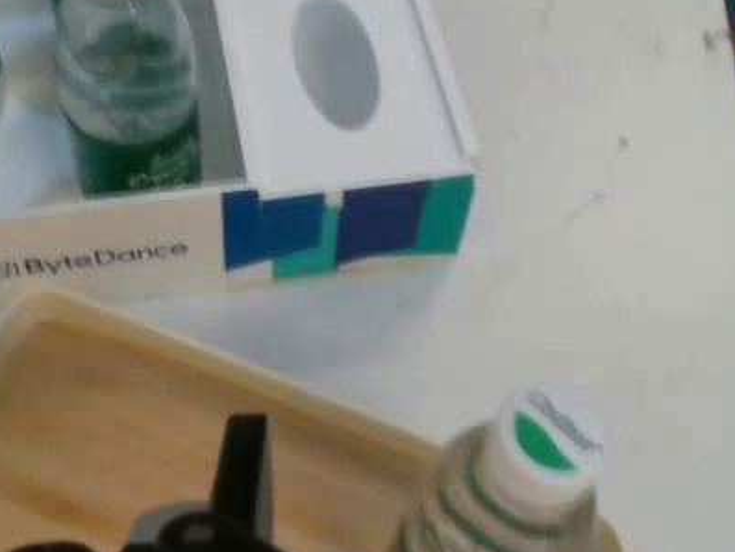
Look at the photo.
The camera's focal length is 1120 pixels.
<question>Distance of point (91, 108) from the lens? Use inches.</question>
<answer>18.1 in</answer>
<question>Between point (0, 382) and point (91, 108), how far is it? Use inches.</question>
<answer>5.6 in</answer>
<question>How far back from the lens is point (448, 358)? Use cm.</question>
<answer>54.4 cm</answer>
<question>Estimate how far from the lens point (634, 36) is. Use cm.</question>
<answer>66.5 cm</answer>
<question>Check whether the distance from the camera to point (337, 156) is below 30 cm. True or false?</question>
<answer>false</answer>
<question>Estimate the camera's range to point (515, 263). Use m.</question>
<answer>0.575 m</answer>
